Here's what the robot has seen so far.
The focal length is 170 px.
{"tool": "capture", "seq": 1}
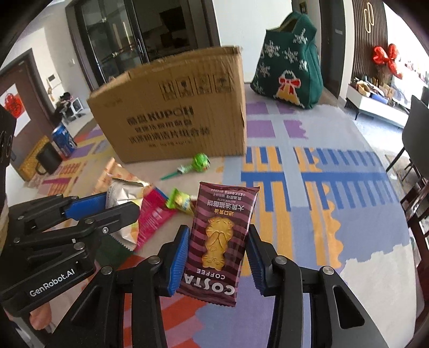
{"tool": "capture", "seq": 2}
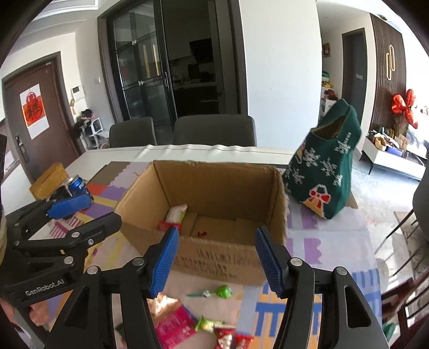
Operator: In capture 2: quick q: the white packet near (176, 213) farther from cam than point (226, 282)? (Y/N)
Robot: Y.
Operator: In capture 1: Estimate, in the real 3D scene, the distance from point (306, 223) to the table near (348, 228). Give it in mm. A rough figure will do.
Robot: 61mm.
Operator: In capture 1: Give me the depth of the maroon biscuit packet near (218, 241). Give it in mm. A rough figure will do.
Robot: 107mm.
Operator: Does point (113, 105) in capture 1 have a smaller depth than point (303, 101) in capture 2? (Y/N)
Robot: Y.
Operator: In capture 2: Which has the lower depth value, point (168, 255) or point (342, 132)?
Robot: Point (168, 255).
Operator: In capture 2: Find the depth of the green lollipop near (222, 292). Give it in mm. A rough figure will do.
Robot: 222mm.
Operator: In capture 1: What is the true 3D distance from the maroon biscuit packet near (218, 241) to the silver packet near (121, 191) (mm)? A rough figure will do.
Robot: 84mm.
